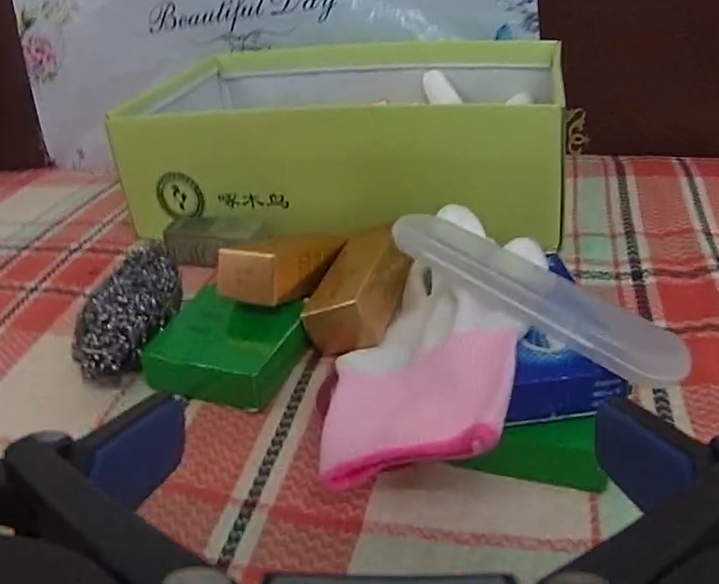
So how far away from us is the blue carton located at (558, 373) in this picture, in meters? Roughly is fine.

0.21 meters from the camera.

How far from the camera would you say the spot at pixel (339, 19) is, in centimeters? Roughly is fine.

The spot at pixel (339, 19) sits about 47 centimeters away.

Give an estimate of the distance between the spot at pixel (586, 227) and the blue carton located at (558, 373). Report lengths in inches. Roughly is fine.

My estimate is 7 inches.

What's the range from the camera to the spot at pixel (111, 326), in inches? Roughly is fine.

Depth: 11 inches.

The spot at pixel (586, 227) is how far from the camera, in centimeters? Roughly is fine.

Close to 37 centimeters.

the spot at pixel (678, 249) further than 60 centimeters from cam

no

